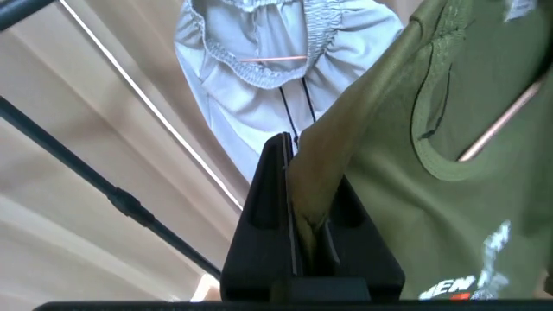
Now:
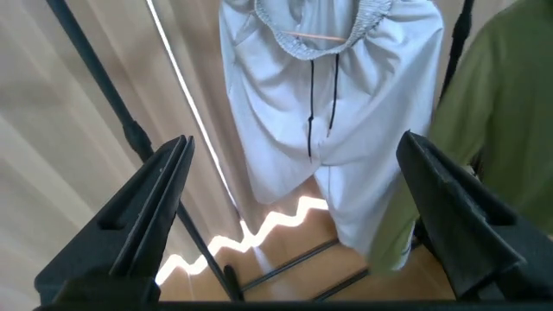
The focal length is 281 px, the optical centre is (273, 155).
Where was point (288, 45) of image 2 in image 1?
[250, 76]
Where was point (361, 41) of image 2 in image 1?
[322, 56]
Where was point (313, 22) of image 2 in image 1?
[270, 44]
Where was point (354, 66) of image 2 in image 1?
[323, 80]
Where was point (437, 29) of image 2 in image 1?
[397, 31]
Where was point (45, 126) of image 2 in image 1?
[47, 196]
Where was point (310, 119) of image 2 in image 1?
[294, 139]
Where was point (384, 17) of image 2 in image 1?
[338, 30]
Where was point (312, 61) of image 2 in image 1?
[279, 87]
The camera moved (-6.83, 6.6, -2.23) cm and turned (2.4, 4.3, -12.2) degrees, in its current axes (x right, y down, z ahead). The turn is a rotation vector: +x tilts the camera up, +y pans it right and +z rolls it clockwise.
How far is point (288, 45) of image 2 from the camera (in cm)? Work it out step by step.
Same point in image 1: (250, 76)
Lens distortion: small
With the camera's turn undone = (250, 76) rotated by (-2.4, -4.3, 12.2) degrees = (245, 83)
Disparity in x = 245 - 288 = -43 px
Pixels from centre = 245 - 273 = -28 px
Depth = (focal length * move right - pixels from centre * move ahead) / disparity = (281 * (-6.83) - (-28) * (-2.23)) / (-43) = (-1919.23 - 62.44) / (-43) = -1981.67 / (-43) = 46.1 cm
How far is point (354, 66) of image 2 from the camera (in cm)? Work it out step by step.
Same point in image 1: (323, 80)
Lens distortion: small
With the camera's turn undone = (323, 80) rotated by (-2.4, -4.3, 12.2) degrees = (314, 103)
Disparity in x = 314 - 354 = -40 px
Pixels from centre = 314 - 273 = 41 px
Depth = (focal length * move right - pixels from centre * move ahead) / disparity = (281 * (-6.83) - 41 * (-2.23)) / (-40) = (-1919.23 - (-91.43)) / (-40) = -1827.8 / (-40) = 45.7 cm
